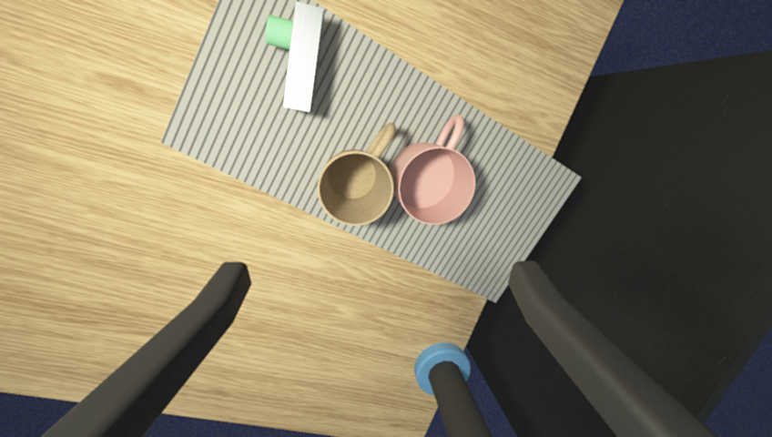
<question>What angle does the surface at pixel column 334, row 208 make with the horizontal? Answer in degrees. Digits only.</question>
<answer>86</answer>
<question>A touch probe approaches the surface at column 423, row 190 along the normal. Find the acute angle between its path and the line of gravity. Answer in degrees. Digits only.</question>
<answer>0</answer>
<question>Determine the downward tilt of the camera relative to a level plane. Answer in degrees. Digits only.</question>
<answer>71</answer>
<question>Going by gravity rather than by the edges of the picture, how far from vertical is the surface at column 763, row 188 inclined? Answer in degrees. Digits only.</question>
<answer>0</answer>
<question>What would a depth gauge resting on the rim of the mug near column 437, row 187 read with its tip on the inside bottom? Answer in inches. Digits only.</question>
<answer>3</answer>
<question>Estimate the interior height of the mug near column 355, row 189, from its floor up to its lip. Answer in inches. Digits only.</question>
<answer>3</answer>
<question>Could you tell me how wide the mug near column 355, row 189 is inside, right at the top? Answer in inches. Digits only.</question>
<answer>3</answer>
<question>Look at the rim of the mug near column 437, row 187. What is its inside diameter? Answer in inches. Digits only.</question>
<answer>3</answer>
